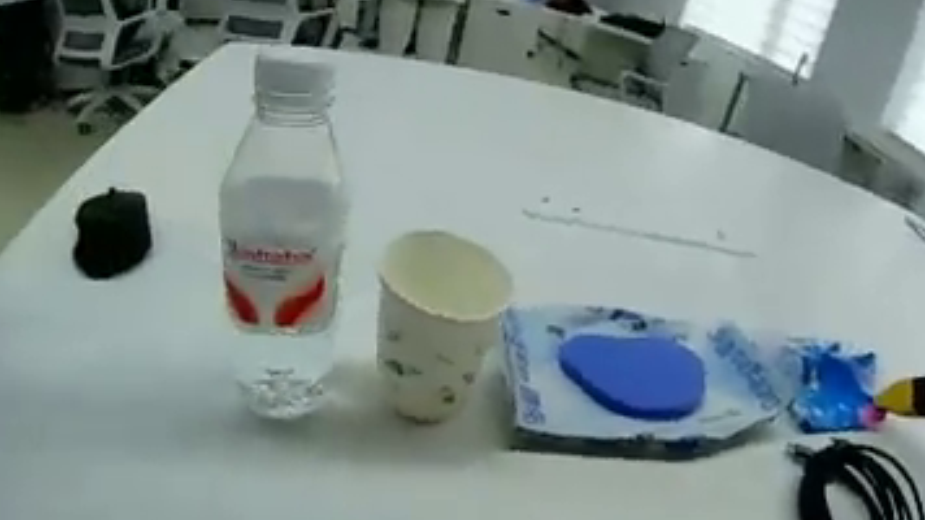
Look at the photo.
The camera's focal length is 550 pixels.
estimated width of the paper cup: 58 millimetres
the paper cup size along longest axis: 100 millimetres
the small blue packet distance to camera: 400 millimetres
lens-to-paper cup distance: 240 millimetres
